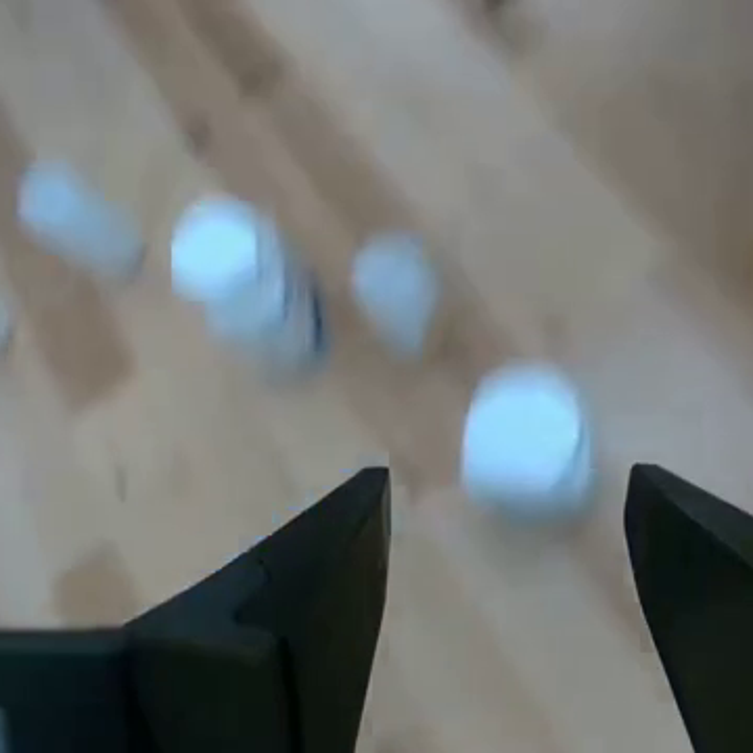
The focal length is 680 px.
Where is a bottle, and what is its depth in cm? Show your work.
Position in the image: (237, 270)
Edge pixels: (210, 323), (290, 252)
Span in the image = sqrt((290 - 210)**2 + (323 - 252)**2) = 107 px
True span ~ 4.7 cm
Depth = focal length * true span / span in the image = 680 * 4.7 / 107 = 29.9 cm
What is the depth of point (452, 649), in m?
0.294
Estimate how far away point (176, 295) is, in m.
0.378
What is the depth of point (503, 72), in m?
0.382
